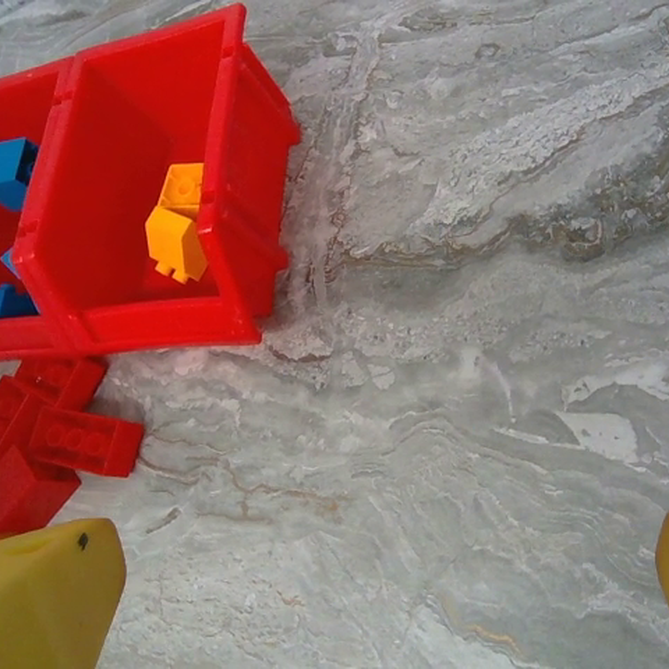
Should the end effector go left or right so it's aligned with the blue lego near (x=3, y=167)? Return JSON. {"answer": "left"}
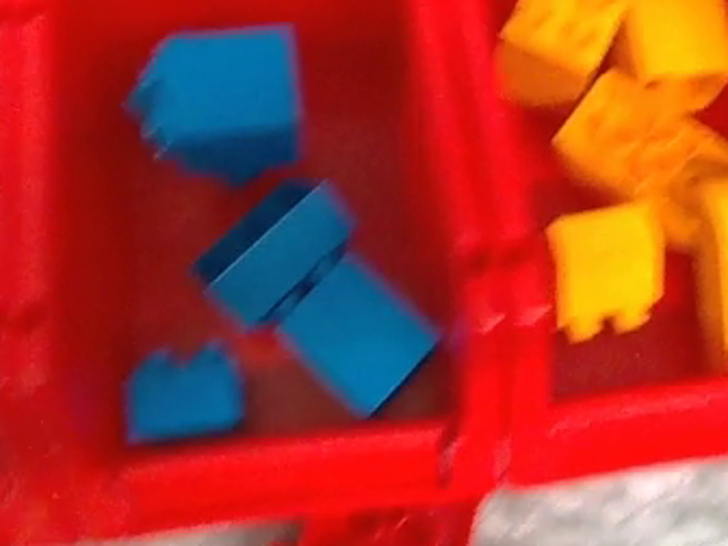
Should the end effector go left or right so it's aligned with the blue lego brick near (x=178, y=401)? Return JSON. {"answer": "left"}
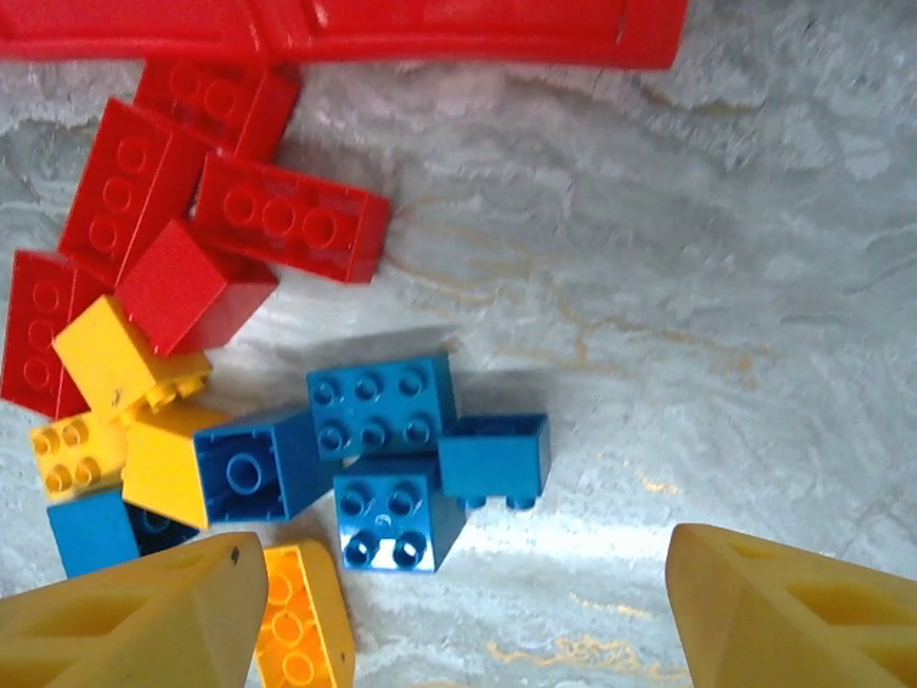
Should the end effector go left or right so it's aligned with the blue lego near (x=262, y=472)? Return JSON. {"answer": "left"}
